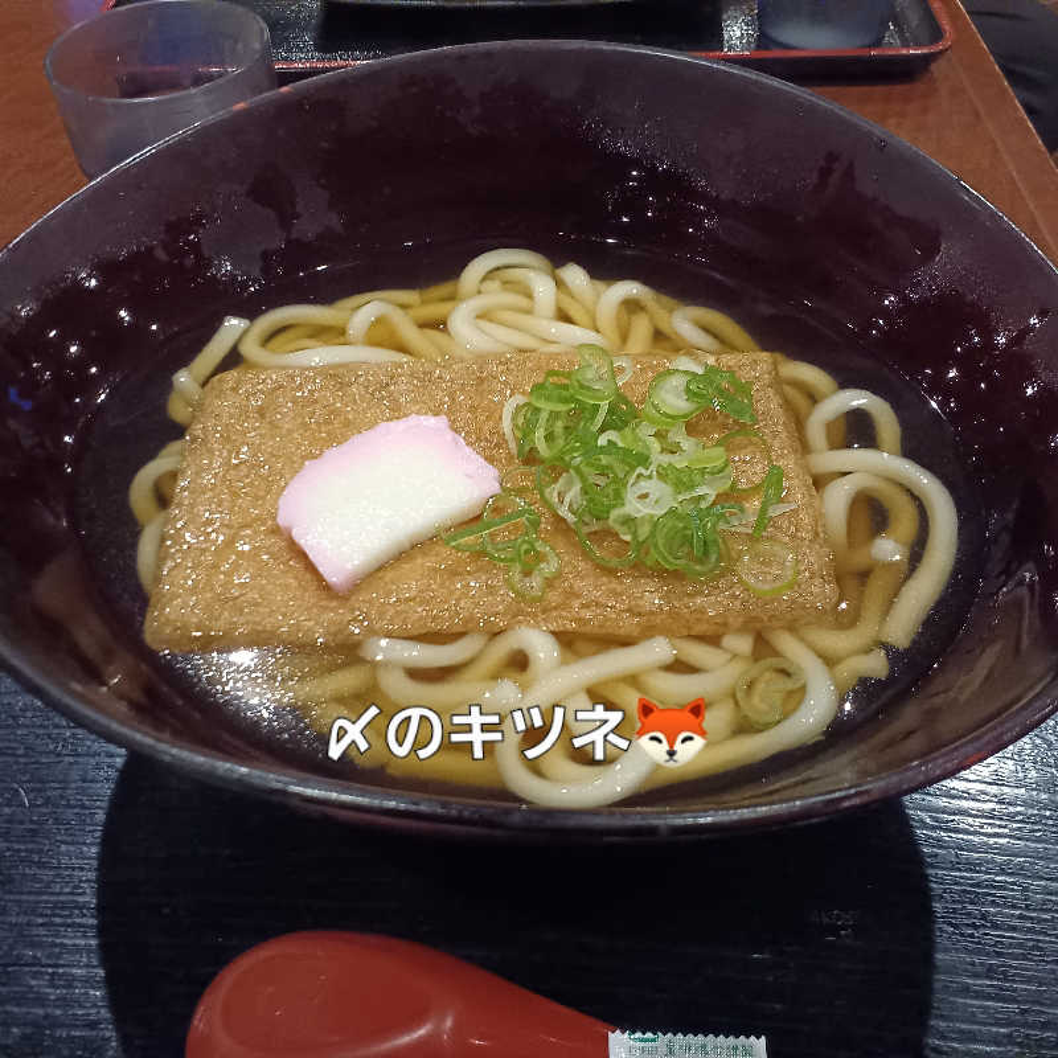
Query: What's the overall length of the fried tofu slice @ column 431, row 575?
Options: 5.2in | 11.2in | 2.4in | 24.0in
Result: 5.2in
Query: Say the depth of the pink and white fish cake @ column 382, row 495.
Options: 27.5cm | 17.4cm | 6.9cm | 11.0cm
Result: 27.5cm
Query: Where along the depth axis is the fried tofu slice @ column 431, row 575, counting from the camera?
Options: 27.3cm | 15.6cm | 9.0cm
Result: 27.3cm
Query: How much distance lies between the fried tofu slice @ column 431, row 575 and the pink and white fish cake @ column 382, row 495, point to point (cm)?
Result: 2.0cm.
